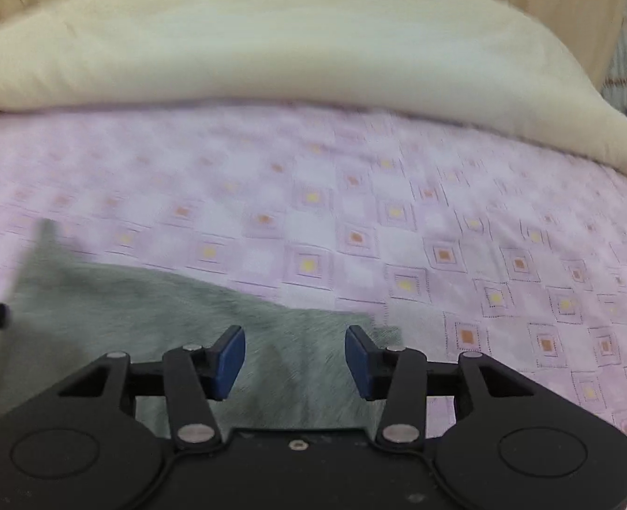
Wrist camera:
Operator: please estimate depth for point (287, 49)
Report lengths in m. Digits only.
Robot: 0.479
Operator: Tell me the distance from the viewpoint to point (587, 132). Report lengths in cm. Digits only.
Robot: 47.4
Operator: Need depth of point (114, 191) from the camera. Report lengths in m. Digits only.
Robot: 0.351
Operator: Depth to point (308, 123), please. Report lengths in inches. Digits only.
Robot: 18.0
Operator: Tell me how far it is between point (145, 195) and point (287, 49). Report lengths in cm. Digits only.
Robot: 32.1
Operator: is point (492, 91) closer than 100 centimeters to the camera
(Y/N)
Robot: Y
